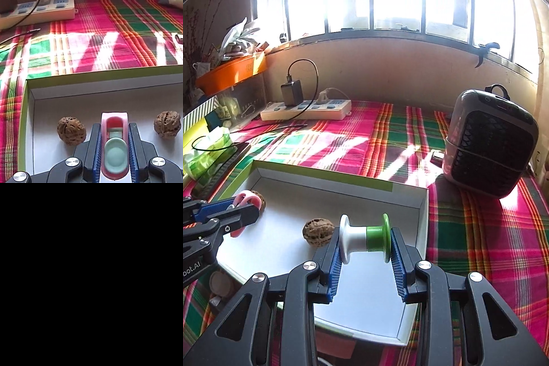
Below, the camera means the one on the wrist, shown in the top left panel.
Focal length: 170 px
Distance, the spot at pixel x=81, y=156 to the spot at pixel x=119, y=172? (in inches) around 1.0 inches
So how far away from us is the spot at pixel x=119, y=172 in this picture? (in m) around 0.093 metres
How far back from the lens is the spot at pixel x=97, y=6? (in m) around 0.383 metres
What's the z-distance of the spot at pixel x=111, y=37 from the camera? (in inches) around 11.2 inches
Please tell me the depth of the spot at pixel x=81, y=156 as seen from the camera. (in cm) around 8.7 centimetres
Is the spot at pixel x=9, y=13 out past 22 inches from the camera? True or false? false
